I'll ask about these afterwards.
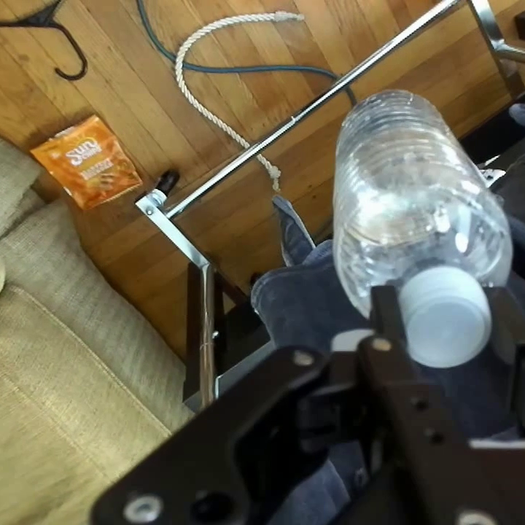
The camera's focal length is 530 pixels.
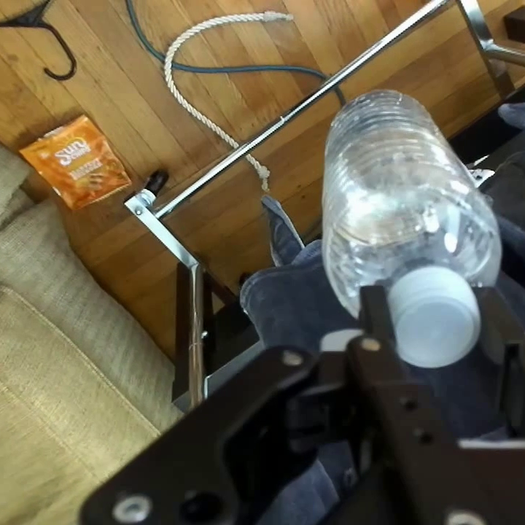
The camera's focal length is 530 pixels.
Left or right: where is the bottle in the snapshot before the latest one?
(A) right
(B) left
(A) right
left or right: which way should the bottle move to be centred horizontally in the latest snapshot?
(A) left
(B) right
(A) left
